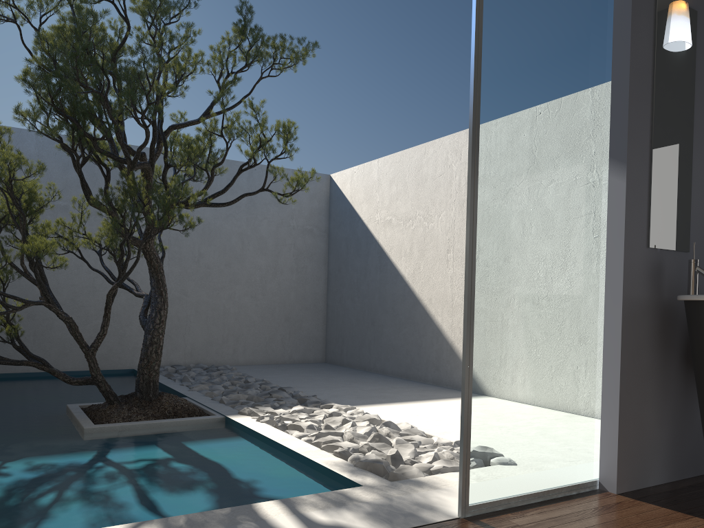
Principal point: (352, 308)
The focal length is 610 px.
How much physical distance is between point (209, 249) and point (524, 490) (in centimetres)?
606

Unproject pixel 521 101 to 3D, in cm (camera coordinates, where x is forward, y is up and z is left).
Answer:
(272, 93, -76)

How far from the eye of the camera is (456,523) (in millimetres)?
2504

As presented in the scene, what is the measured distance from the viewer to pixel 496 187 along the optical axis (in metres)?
2.65

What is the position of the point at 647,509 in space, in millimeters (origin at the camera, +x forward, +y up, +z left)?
(2749, -908, -1338)

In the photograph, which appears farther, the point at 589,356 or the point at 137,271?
the point at 137,271

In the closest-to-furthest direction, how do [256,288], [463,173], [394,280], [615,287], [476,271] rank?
1. [476,271]
2. [615,287]
3. [463,173]
4. [394,280]
5. [256,288]

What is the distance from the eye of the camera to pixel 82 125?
383 centimetres

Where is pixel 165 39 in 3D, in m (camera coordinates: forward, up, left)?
(3.99, 1.76, 1.22)

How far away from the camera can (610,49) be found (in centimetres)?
303

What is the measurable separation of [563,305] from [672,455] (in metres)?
1.08

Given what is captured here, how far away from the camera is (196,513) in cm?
256

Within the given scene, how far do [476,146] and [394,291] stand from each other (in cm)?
491

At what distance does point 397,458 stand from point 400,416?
145 cm

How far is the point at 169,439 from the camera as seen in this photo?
407cm

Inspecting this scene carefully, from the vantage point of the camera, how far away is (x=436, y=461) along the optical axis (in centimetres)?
339

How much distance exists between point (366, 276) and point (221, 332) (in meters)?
2.06

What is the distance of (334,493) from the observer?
287 centimetres

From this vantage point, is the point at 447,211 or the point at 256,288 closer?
the point at 447,211

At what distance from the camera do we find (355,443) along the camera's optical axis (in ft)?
12.7

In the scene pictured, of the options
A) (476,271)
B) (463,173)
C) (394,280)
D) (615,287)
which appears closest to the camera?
(476,271)

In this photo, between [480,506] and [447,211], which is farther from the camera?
[447,211]

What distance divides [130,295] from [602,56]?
6.08 metres
